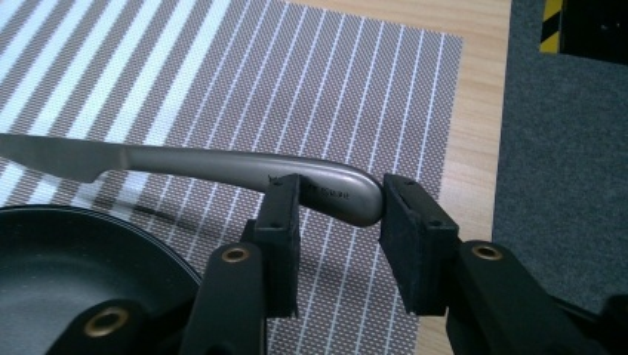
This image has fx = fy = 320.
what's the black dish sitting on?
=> A striped placemat
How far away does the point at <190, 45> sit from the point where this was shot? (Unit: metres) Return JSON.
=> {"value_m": 0.202}
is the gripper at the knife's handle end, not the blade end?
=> Yes, the handle end
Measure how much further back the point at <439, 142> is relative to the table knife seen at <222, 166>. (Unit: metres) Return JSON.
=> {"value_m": 0.059}
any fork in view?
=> No, there's no fork in view.
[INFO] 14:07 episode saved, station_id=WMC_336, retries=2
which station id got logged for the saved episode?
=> The logged station id is WMC_336.
